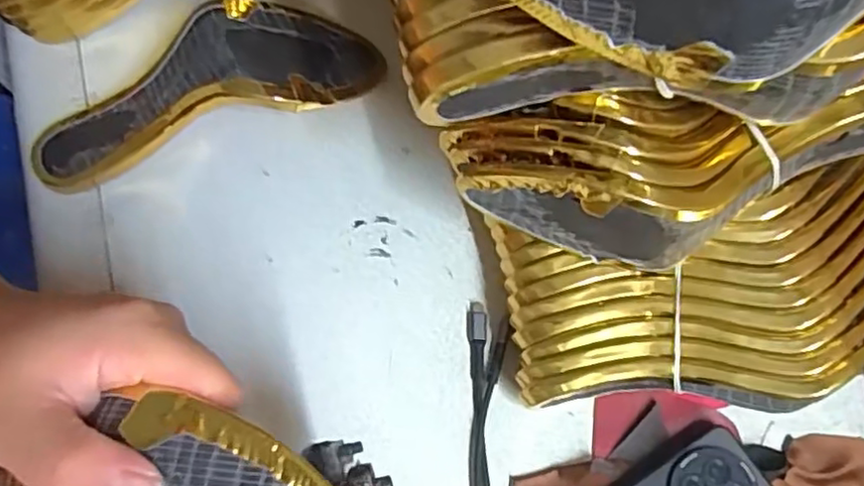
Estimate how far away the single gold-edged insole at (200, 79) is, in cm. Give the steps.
Endpoints: (30, 162), (376, 47)
Actual size ~ 24.8 cm
Size in pixels = sqrt((376 - 30)**2 + (162 - 47)**2) = 365 px
Focal length ~ 640 px
Distance = focal length * actual size / size in pixels = 640 * 24.8 / 365 = 43.5 cm
